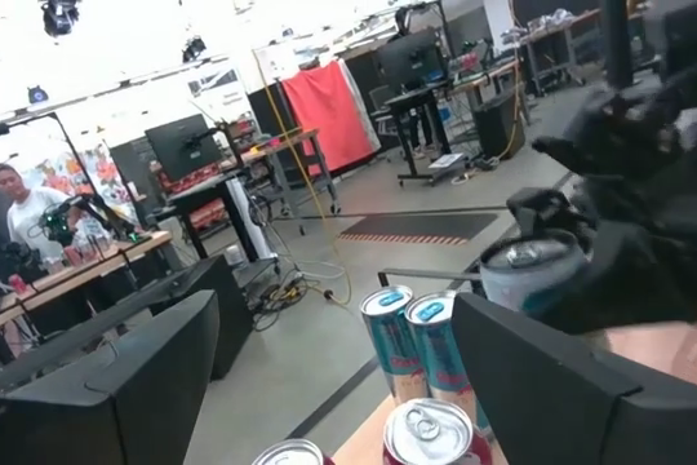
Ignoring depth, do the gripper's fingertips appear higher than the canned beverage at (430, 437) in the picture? Yes.
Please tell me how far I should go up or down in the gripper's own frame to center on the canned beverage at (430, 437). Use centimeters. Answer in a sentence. The up/down move of the end effector in its own frame that lines it up with the canned beverage at (430, 437) is 13.9 centimeters down.
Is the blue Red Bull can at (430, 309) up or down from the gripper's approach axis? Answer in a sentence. For pointing at the blue Red Bull can at (430, 309), the required vertical shift in gripper coordinates is down.
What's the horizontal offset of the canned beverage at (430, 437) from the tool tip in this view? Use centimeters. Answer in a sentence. Taken left-right from the claw, the canned beverage at (430, 437) is located 6.8 centimeters to the right.
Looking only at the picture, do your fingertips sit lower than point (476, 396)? No.
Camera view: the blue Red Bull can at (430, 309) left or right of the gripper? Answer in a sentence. Relative to my fingers, the blue Red Bull can at (430, 309) is on my right.
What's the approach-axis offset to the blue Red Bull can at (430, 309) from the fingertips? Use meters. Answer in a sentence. The forward distance from the fingertips along the tool axis to the blue Red Bull can at (430, 309) is 0.215 meters.
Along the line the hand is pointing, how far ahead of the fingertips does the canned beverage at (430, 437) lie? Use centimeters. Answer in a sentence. The axial distance from the jaws to the canned beverage at (430, 437) is 9.3 centimeters.
